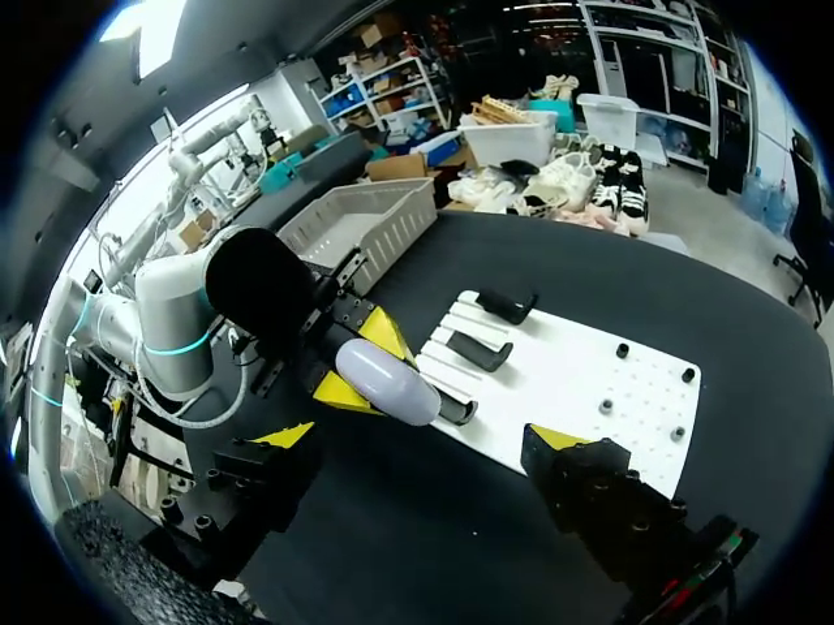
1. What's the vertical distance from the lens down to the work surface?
248 millimetres.
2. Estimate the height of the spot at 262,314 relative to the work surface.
166 millimetres.
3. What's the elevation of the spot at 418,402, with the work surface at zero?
144 millimetres.
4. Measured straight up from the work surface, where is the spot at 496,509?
0 millimetres.
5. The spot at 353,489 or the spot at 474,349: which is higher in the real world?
The spot at 474,349.
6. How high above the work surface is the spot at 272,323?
155 millimetres.
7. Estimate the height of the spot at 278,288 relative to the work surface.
171 millimetres.
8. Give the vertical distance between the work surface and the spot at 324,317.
142 millimetres.
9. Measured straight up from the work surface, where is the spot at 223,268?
210 millimetres.
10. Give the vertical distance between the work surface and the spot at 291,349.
140 millimetres.
